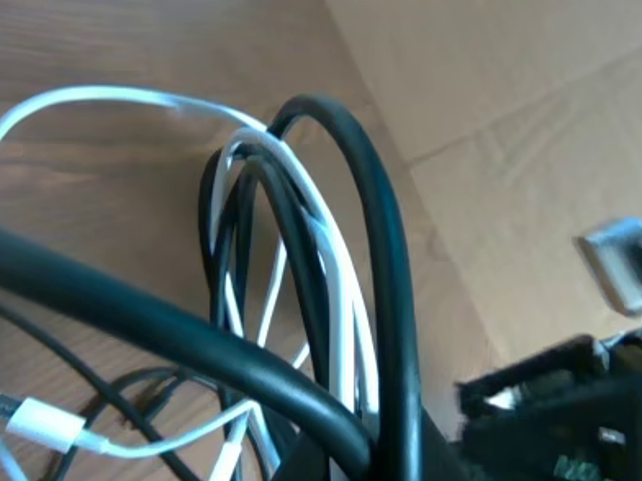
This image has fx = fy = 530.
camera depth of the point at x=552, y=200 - 83.2 centimetres.
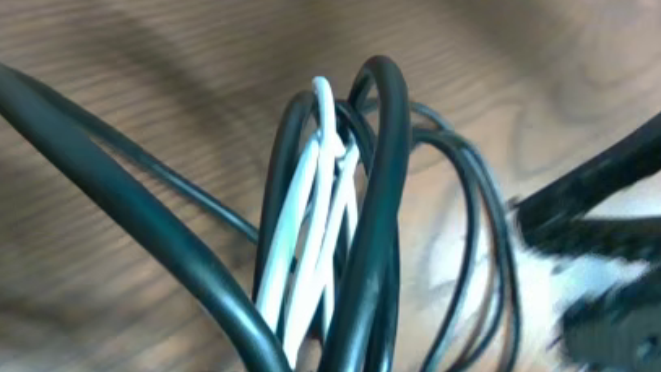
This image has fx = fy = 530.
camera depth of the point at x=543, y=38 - 44.7 centimetres.
